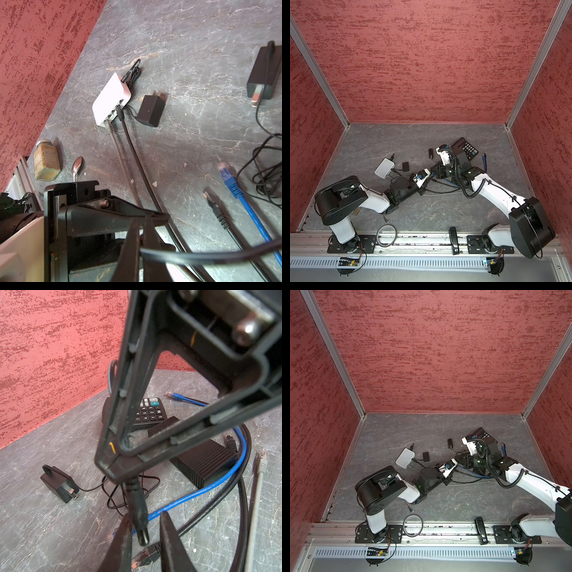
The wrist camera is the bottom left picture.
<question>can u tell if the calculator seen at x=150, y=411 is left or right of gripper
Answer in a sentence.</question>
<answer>The lateral correction needed for the calculator seen at x=150, y=411 is to the right.</answer>
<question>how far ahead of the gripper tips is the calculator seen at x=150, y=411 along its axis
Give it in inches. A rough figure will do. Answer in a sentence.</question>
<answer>Counting only the direction the gripper points, the calculator seen at x=150, y=411 is ahead of the jaw tips by 11 inches.</answer>
